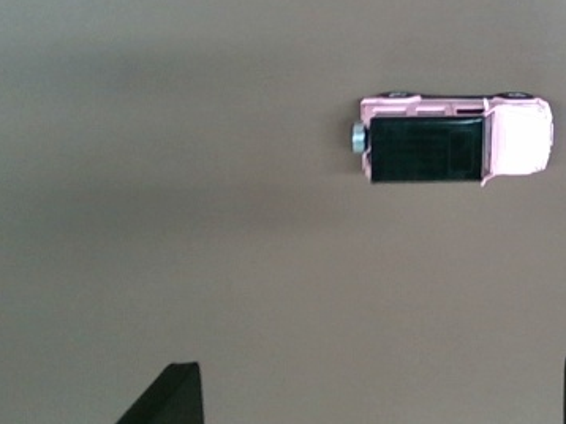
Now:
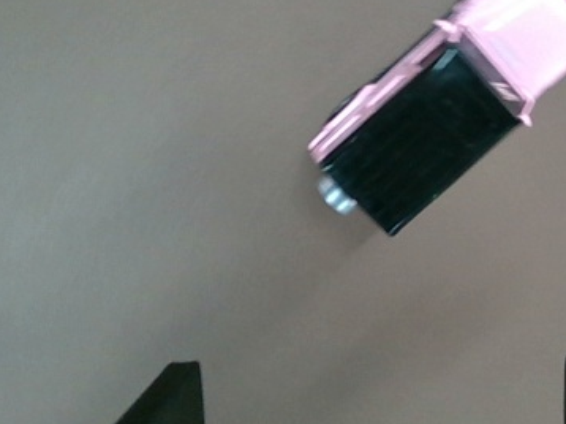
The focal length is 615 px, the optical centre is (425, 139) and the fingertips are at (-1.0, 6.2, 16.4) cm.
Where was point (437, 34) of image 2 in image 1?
[478, 103]
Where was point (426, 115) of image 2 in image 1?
[443, 140]
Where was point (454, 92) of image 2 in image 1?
[465, 139]
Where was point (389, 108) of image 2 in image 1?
[427, 122]
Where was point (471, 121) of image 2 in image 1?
[461, 161]
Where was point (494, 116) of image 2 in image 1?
[473, 167]
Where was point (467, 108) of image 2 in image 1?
[464, 152]
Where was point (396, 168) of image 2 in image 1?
[406, 152]
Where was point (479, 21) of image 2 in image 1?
[501, 115]
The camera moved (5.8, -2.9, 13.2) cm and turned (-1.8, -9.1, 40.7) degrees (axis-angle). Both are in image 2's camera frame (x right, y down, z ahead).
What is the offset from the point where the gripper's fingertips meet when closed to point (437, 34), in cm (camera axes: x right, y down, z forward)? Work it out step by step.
In image 1: (478, 103)
Lens distortion: small
With the camera's turn undone = (478, 103) rotated by (1.8, 9.1, -40.7) degrees = (526, 24)
Parallax in x = 526 - 437 = 89 px
Pixels from centre = 526 - 425 = 101 px
Depth = (focal length * move right - pixels from centre * move ahead) / parallax = (615 * 5.8 - 101 * 13.2) / 89 = (3567 - 1333.2) / 89 = 2233.8 / 89 = 25.1 cm
Right of the camera = (x - centre x) * depth / focal length = (437 - 425) * 25.1 / 615 = 0.5 cm
Down from the camera = (y - centre y) * depth / focal length = (34 - 139) * 25.1 / 615 = -4.3 cm
From the fingertips = (right, down, depth) - fingertips = (0.5, -4.3, 25.1) - (-1.0, 6.2, 16.4) = (1.5, -10.5, 8.7) cm
Between the fingers? no
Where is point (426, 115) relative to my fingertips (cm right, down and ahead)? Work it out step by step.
In image 1: (443, 140)
Lens distortion: small
With the camera's turn undone = (443, 140) rotated by (1.8, 9.1, -40.7) degrees = (523, 76)
Parallax in x = 523 - 426 = 97 px
Pixels from centre = 523 - 425 = 98 px
Depth = (focal length * move right - pixels from centre * move ahead) / parallax = (615 * 5.8 - 98 * 13.2) / 97 = (3567 - 1293.6) / 97 = 2273.4 / 97 = 23.4 cm
Right of the camera = (x - centre x) * depth / focal length = (426 - 425) * 23.4 / 615 = 0.0 cm
Down from the camera = (y - centre y) * depth / focal length = (115 - 139) * 23.4 / 615 = -0.9 cm
From the fingertips = (right, down, depth) - fingertips = (0.0, -0.9, 23.4) - (-1.0, 6.2, 16.4) = (1.0, -7.1, 7.0) cm
Between the fingers? no
